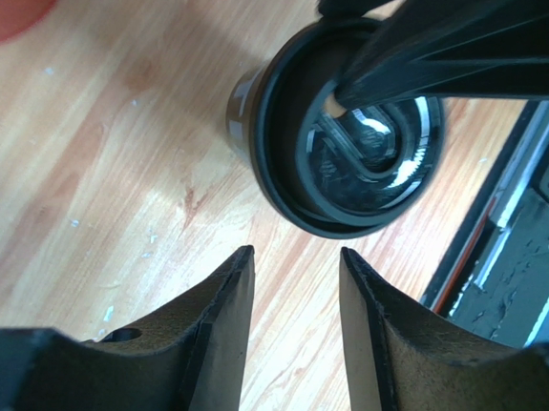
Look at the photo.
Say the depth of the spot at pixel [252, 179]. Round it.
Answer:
25 cm
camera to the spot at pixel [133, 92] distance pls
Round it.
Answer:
22 cm
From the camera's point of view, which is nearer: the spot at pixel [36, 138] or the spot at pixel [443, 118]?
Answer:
the spot at pixel [443, 118]
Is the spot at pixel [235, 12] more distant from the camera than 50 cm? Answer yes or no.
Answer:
no
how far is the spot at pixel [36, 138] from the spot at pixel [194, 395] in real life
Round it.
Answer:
19 cm
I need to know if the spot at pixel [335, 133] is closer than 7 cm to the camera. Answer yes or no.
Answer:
no
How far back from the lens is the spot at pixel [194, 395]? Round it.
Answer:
6 cm
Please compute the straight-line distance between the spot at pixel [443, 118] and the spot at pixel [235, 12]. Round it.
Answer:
13 cm
